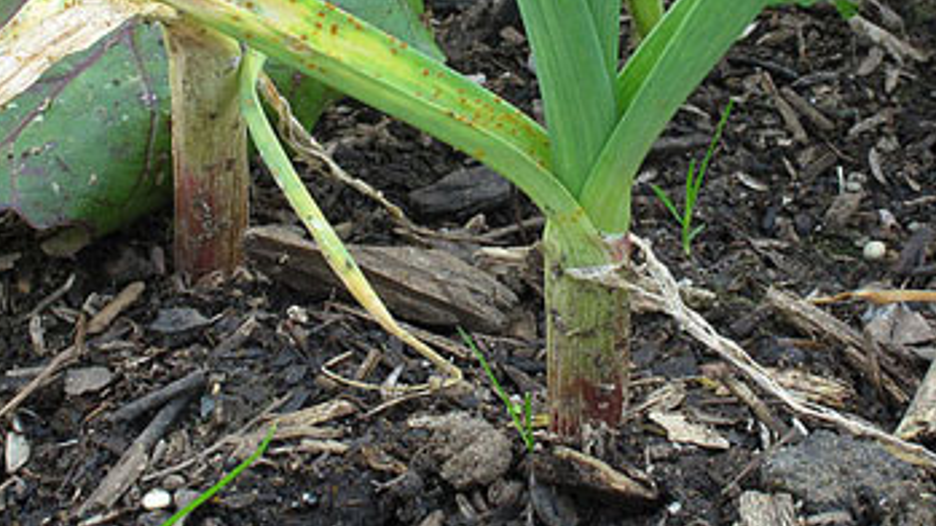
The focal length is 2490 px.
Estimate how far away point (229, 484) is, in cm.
81.9
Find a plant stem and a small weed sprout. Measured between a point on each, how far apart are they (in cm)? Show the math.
Plant stem: pixel (207, 151), depth: about 87.1 cm
Small weed sprout: pixel (695, 186), depth: about 95.7 cm
Offset in the image plane: about 17.8 cm
Depth offset = 95.7 - 87.1 = 8.6 cm
Total distance = sqrt(offset in the image plane^2 + depth offset^2) = sqrt(17.8^2 + 8.6^2) = 19.8 cm
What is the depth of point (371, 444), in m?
0.83
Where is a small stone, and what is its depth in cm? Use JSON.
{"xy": [856, 484], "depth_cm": 80.0}
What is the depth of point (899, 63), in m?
1.06
